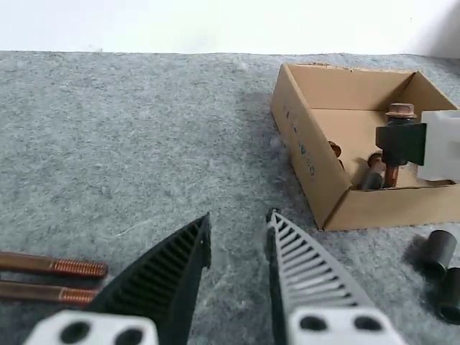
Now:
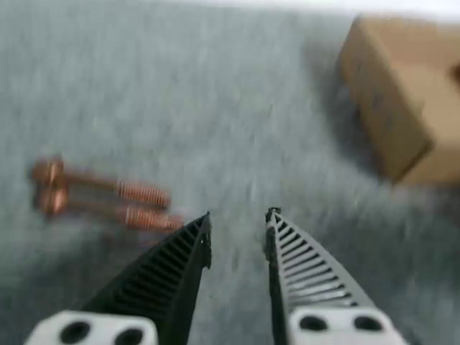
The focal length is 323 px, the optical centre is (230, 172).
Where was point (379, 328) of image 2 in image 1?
on the gripper
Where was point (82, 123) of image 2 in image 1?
[17, 198]
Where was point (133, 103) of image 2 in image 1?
[71, 170]
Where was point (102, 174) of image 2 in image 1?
[37, 252]
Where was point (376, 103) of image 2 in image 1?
[304, 153]
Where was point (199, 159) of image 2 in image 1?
[138, 224]
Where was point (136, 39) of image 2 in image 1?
[76, 100]
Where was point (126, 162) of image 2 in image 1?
[62, 236]
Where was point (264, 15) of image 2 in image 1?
[204, 65]
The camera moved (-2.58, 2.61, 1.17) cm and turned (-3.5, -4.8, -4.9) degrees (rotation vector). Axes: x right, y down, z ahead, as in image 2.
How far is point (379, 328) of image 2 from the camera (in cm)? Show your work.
Same point in image 1: it moves with the camera, so can't triangulate
Depth ≈ 7.3 cm
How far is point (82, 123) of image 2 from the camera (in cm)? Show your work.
Same point in image 1: (17, 198)
Lens distortion: small
Corrected for the turn = (17, 198) rotated by (3.5, 4.8, 4.9) degrees = (54, 161)
Parallax in y = 161 − 123 = 38 px
Pixels from centre = 161 − 172 = -11 px
Depth = (focal length × move down − pixels from centre × move ahead) / parallax = (323 × 2.61 − (-11) × 1.17) / 38 = (843.03 − (-12.87)) / 38 = 855.9 / 38 = 22.5 cm
